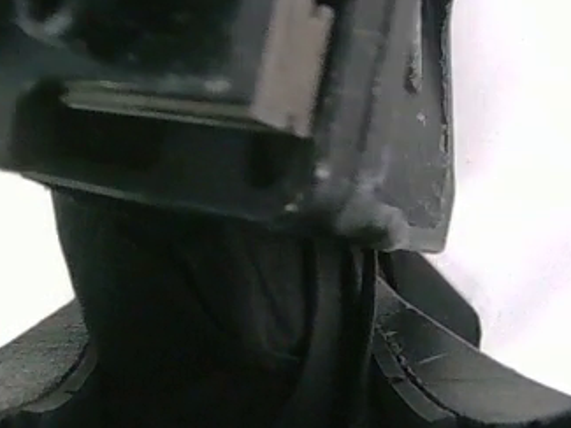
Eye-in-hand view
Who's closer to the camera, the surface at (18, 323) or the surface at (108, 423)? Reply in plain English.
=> Closer: the surface at (108, 423)
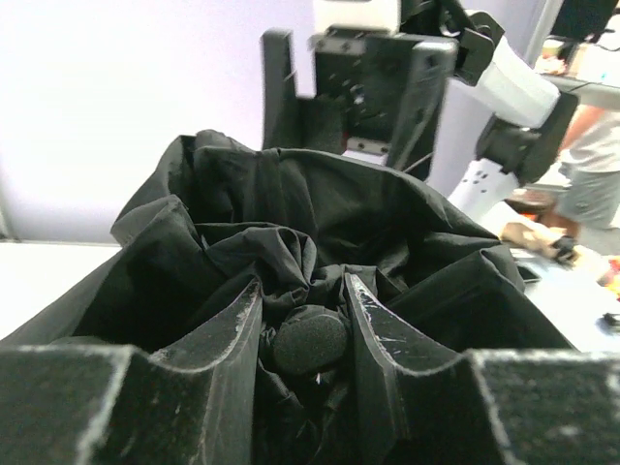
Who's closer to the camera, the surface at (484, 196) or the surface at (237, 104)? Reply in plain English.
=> Closer: the surface at (484, 196)
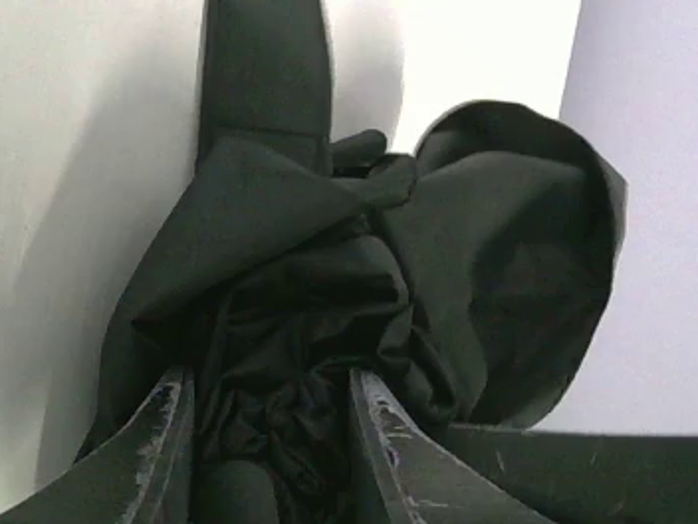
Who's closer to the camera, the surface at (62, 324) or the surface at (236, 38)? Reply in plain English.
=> Closer: the surface at (62, 324)
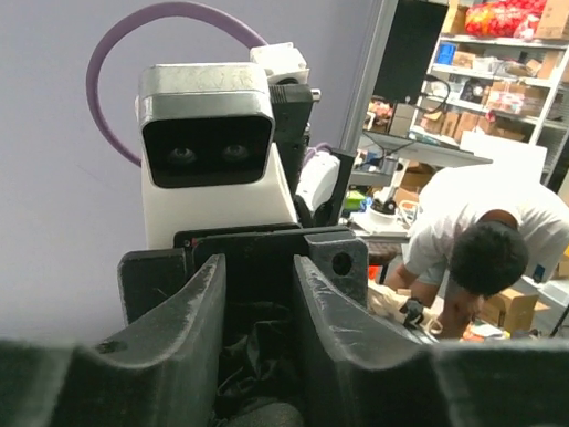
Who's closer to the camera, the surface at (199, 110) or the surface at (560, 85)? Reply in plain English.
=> Closer: the surface at (199, 110)
